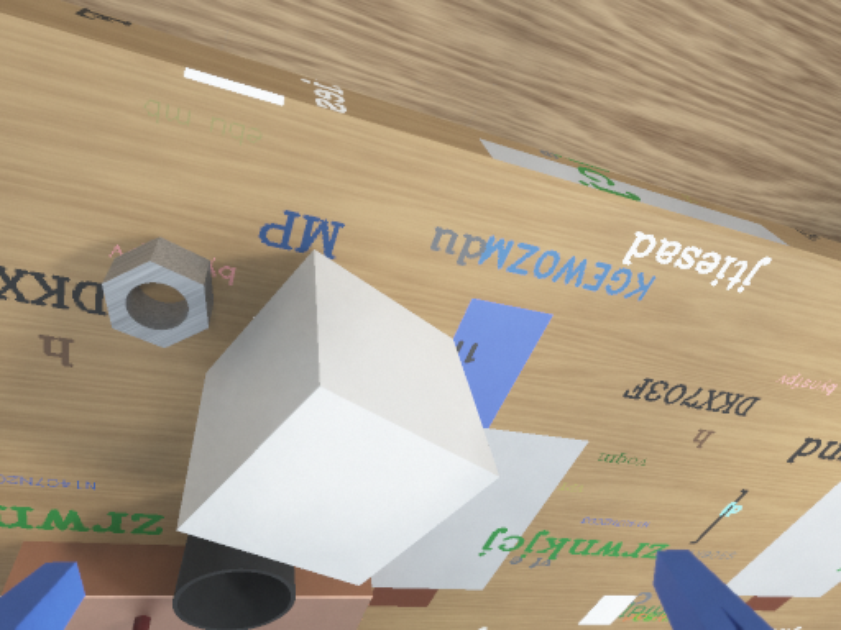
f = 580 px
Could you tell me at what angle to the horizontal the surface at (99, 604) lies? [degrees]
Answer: 2
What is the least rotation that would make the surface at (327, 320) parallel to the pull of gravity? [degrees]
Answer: 0
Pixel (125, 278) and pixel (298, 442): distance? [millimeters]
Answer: 66
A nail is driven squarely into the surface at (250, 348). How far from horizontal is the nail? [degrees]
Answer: 0
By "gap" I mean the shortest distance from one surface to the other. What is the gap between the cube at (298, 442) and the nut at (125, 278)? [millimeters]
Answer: 13
